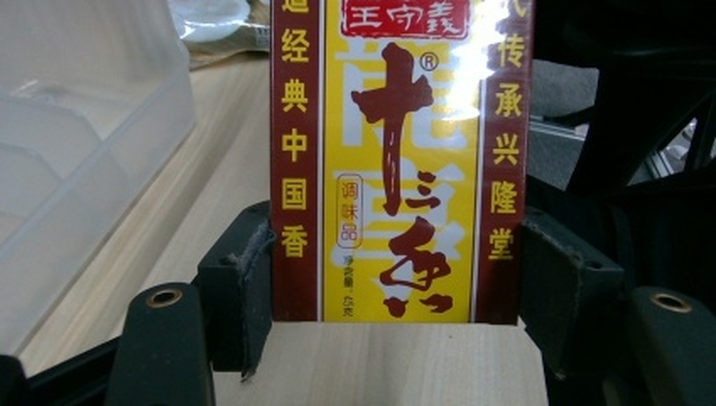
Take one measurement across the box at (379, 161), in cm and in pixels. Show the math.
Real size ≈ 5.9 cm
Edge pixels: (272, 161), (524, 161)
Apparent size = 524 - 272 = 252 px
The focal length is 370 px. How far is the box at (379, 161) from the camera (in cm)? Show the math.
Distance = focal length · real size / apparent size = 370 · 5.9 / 252 = 8.7 cm
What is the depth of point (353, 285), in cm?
8.9
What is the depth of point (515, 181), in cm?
8.6
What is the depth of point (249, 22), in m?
0.331
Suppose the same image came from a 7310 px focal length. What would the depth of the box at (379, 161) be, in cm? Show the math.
Distance = focal length · real size / apparent size = 7310 · 5.9 / 252 = 171.1 cm
